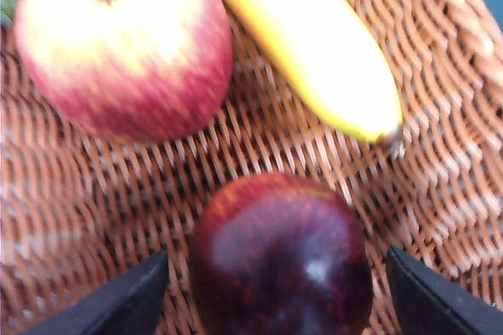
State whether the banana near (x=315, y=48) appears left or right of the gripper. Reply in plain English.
The banana near (x=315, y=48) is positioned to the gripper's right.
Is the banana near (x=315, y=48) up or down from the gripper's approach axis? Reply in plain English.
In the end effector's frame, pointing straight at the banana near (x=315, y=48) requires the gripper to move up.
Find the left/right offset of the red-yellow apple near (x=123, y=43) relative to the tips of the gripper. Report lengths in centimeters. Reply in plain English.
The arm's lateral step to align the jaws with the red-yellow apple near (x=123, y=43) is 4.6 cm left.
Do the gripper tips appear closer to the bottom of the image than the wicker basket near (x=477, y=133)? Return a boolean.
True.
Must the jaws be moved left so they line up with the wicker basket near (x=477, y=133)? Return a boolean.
False
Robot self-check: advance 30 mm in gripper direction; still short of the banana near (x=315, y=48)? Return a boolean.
True
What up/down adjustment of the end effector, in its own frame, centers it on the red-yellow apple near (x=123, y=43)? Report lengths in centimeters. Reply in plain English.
The gripper's vertical error to the red-yellow apple near (x=123, y=43), expressed in its own frame, is 6.5 cm up.
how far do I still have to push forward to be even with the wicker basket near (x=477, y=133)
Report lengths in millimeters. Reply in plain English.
The axial distance from the jaws to the wicker basket near (x=477, y=133) is 29 mm.
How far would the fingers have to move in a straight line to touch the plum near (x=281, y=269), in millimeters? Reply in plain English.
From the fingertips, the distance to the plum near (x=281, y=269) comes to 17 mm.
